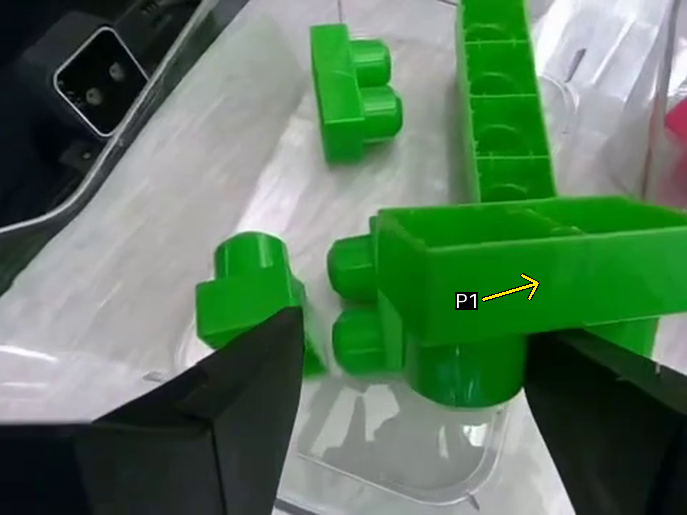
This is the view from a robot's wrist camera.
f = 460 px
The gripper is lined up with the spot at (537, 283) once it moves 1 inch right and 1 inch up.
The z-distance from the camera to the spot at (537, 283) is 3 inches.
